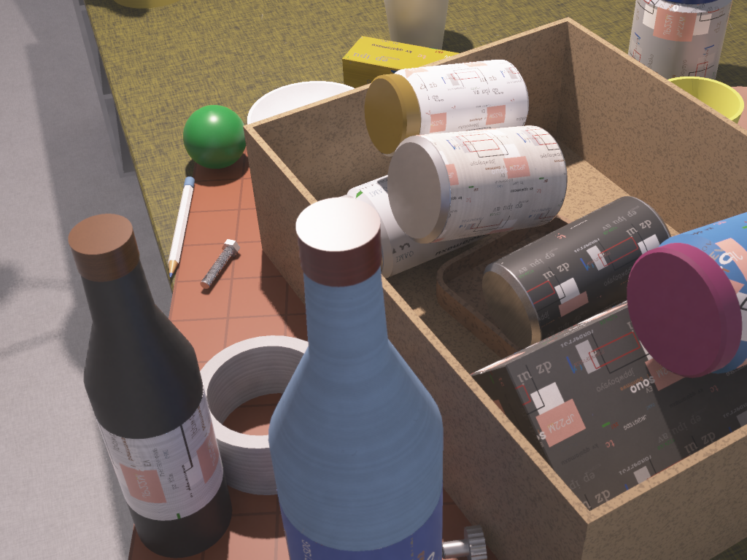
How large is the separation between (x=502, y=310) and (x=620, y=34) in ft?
1.62

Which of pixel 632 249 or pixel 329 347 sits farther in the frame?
pixel 632 249

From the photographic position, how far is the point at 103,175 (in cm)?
231.0

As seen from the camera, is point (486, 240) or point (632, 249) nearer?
point (632, 249)

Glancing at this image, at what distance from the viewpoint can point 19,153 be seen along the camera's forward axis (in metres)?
2.39

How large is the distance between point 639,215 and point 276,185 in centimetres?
25.5

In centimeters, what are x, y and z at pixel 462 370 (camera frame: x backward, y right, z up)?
(-53.7, 4.9, -5.0)

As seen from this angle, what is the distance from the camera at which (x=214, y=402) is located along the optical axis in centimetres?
65.0

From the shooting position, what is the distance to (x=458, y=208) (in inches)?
25.49

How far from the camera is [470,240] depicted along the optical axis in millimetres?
767

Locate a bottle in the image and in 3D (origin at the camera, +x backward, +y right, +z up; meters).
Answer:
[148, 398], at (-0.501, -0.115, -0.061)

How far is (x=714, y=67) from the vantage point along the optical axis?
916 mm

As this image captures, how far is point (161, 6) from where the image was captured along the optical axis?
1133mm

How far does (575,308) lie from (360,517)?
293mm

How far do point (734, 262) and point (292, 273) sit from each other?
348 millimetres

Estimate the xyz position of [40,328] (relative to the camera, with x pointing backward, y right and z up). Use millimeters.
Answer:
(-1937, -658, -96)

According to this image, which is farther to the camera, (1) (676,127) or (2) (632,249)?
(1) (676,127)

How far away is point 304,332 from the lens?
2.401 ft

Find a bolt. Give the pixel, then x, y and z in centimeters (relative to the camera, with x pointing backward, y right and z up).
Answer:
(467, 545), at (-57.4, 5.5, -15.6)
